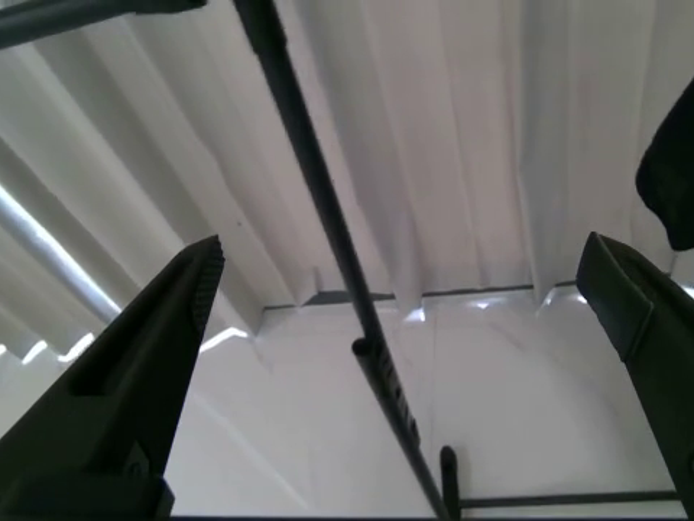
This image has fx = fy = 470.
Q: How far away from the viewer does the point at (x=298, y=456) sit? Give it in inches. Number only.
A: 48.8
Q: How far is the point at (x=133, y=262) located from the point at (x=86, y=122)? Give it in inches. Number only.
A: 17.0
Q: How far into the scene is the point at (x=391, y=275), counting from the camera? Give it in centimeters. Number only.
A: 137.7
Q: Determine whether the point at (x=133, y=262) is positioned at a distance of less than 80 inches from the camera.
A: Yes.
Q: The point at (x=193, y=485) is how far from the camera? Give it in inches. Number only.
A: 49.7
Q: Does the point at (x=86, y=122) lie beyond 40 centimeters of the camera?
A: Yes.
